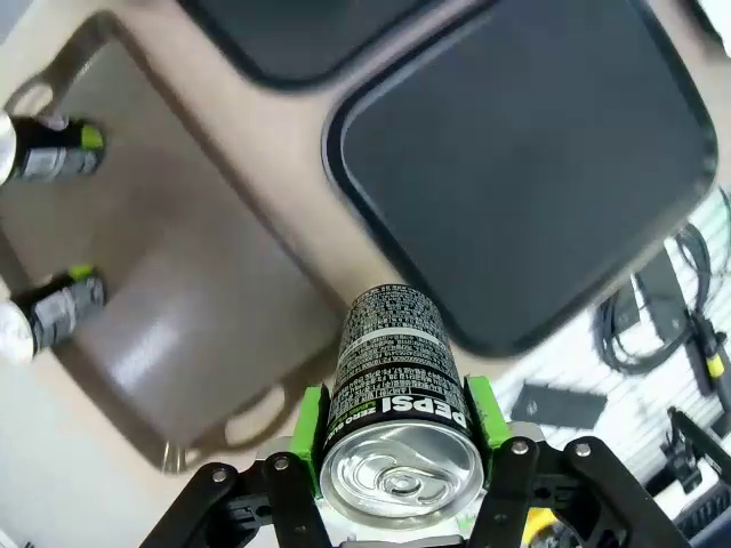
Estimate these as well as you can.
farther one between the spot at pixel [536, 200] and the Pepsi can at pixel [392, 355] ... the spot at pixel [536, 200]
farther one between the spot at pixel [416, 257] and the spot at pixel [643, 314] ... the spot at pixel [643, 314]
depth reading for the spot at pixel [617, 232] ... 33.1cm
spatial distance the spot at pixel [404, 142] to the Pepsi can at pixel [392, 355] ... 22.0cm
the spot at pixel [571, 198] depth (from camera) ... 32.5cm
depth to the spot at pixel [463, 151] ... 31.7cm
